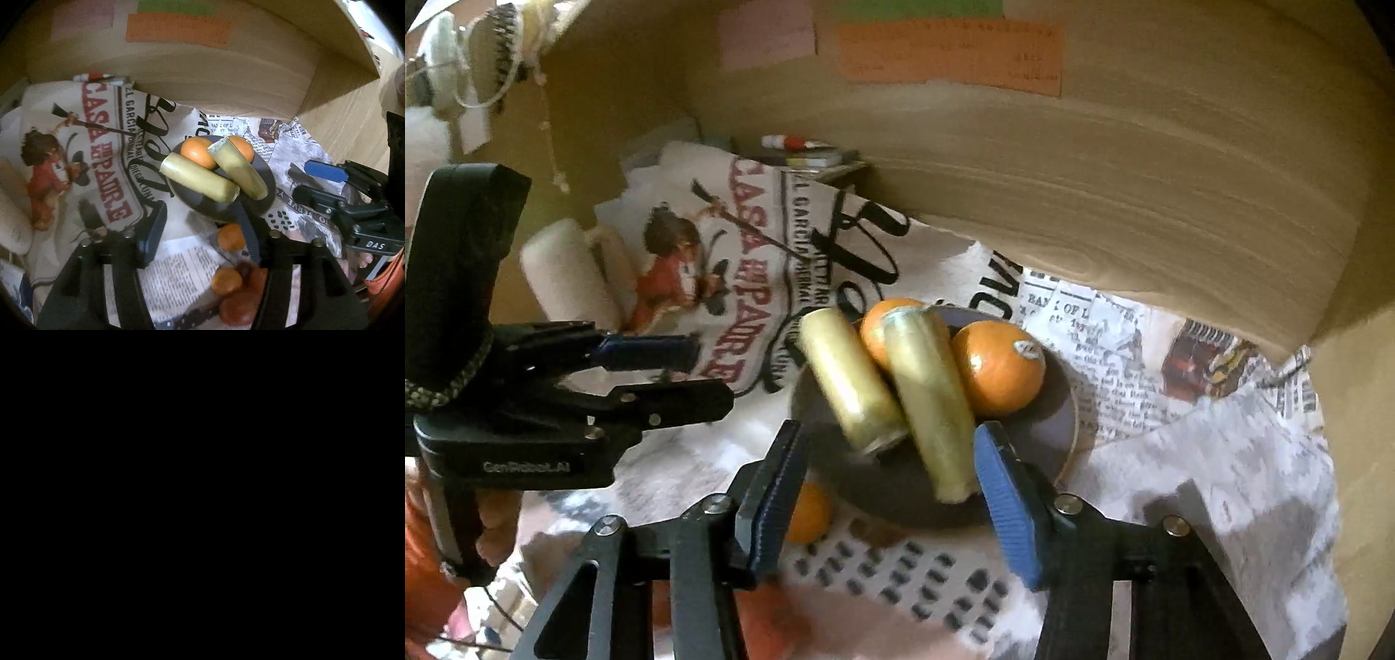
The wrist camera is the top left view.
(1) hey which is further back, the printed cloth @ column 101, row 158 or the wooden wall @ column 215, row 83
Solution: The wooden wall is further away.
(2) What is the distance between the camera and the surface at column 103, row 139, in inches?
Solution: It's roughly 7.9 in from the lens.
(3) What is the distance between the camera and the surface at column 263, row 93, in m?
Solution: That's 0.369 m.
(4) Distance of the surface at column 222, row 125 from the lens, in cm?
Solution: 39.4 cm or so.
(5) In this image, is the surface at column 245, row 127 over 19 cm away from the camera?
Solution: Yep.
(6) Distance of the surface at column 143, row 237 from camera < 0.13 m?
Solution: Yep.
